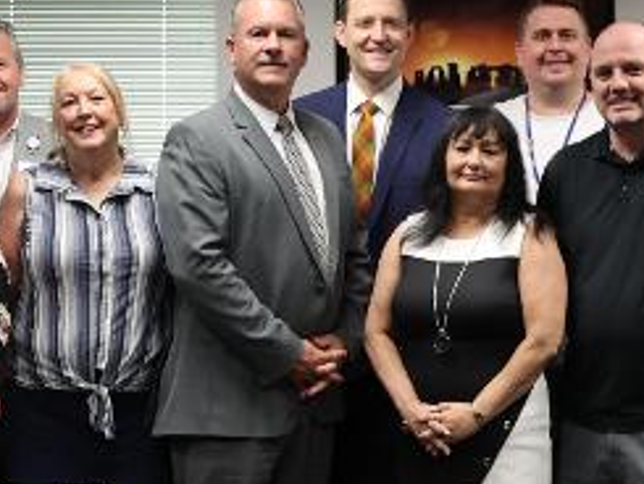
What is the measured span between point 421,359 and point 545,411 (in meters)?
0.34

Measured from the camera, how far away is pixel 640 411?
180 inches

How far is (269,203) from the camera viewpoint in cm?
484

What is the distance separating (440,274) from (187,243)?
633mm

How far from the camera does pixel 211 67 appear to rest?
7748mm

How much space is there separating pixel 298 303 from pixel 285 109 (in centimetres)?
53

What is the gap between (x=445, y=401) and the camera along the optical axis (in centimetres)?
466

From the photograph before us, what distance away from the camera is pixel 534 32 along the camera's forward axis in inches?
206

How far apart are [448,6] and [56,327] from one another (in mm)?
3049

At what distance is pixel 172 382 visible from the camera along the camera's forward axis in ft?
15.8

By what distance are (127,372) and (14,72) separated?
1016 millimetres

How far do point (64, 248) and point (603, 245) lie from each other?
4.49ft

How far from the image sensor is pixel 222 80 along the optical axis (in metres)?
7.73

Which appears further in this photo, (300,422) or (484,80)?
(484,80)

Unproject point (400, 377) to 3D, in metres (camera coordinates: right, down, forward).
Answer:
(0.20, 0.33, 4.68)

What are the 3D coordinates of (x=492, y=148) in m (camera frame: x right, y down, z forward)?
(0.42, -0.23, 4.66)

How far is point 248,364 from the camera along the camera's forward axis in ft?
15.6

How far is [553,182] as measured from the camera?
4.80 metres

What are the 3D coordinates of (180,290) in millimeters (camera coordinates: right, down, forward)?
(-358, 123, 4803)

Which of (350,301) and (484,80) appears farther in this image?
(484,80)

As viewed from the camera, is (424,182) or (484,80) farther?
(484,80)
